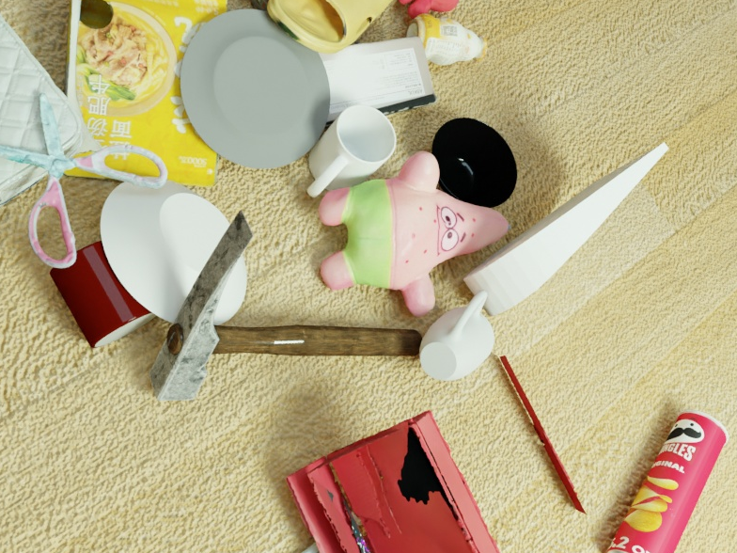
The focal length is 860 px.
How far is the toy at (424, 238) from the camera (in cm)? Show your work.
Opposite edges: (437, 162), (322, 282)
True size ≈ 19.4 cm
Size in pixels = √((437 − 322)² + (282 − 162)²) = 166 px
Distance = focal length × true size ÷ size in pixels = 860 × 19.4 ÷ 166 = 100.5 cm
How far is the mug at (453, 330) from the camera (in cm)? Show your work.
Opposite edges: (486, 292), (428, 375)
True size ≈ 11.4 cm
Size in pixels = √((486 − 428)² + (375 − 292)²) = 101 px
Distance = focal length × true size ÷ size in pixels = 860 × 11.4 ÷ 101 = 97.1 cm
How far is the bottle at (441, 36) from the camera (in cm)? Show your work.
Opposite edges: (407, 28), (483, 55)
True size ≈ 10.7 cm
Size in pixels = √((483 − 407)² + (55 − 28)²) = 81 px
Distance = focal length × true size ÷ size in pixels = 860 × 10.7 ÷ 81 = 113.6 cm
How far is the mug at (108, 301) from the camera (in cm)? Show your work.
Opposite edges: (76, 252), (133, 332)
True size ≈ 9.5 cm
Size in pixels = √((133 − 76)² + (332 − 252)²) = 98 px
Distance = focal length × true size ÷ size in pixels = 860 × 9.5 ÷ 98 = 83.4 cm
